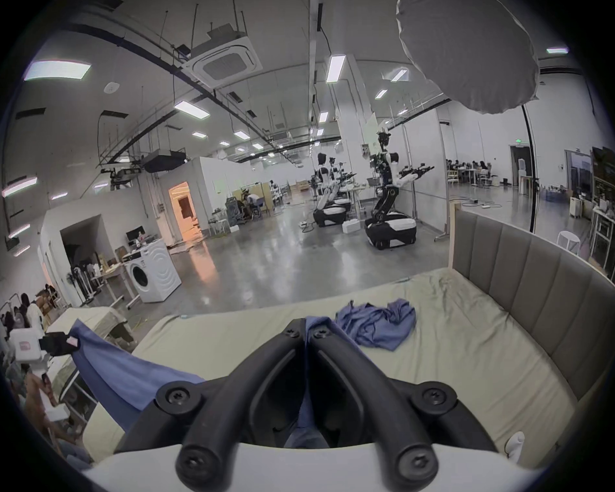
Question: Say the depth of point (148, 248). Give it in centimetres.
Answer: Roughly 202.2 cm

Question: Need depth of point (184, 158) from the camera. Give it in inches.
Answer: Roughly 223.3 in

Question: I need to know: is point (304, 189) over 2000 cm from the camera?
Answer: Nope

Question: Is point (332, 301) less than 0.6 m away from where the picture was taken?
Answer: Nope

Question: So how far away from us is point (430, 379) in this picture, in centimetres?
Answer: Roughly 39.0 cm

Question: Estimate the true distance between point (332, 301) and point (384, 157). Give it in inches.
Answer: Roughly 76.7 in

